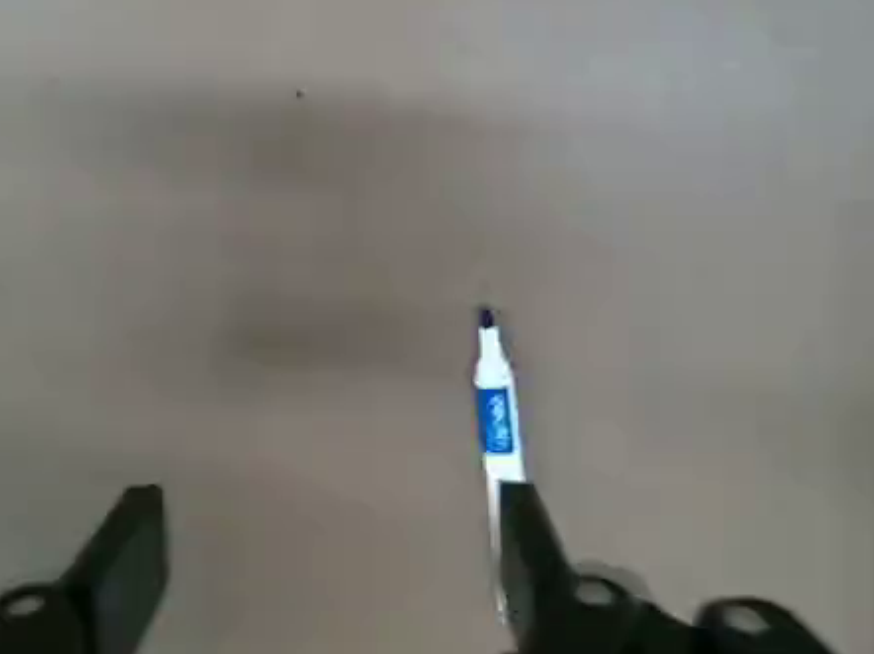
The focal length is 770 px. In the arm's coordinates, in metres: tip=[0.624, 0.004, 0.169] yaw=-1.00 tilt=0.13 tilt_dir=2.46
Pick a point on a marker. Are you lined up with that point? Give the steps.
Marker: at (497, 384)
Going straight down, the gripper lands at: (408, 306)
Gap right in the picture ~ 0.036 m
Gap up in the picture ~ -0.029 m
Picture right, in the arm's axes = (cos(yaw), sin(yaw)) = (cos(-1.00), sin(-1.00)) = (0.540, -0.841)
Picture up, in the arm's axes = (-sin(yaw), cos(yaw)) = (0.841, 0.540)
Move = gap right * picture right + gap up * picture up = 0.036 * (0.540, -0.841) + (-0.029) * (0.841, 0.540) = (-0.005, -0.046) m
Target = tip + move = (0.624, 0.004) + (-0.005, -0.046) = (0.619, -0.042) m
Distance to move = sqrt((-0.005)**2 + (-0.046)**2) = 0.046 m
Lined up (within 0.02 m)? 0.046 >= 0.02, so no
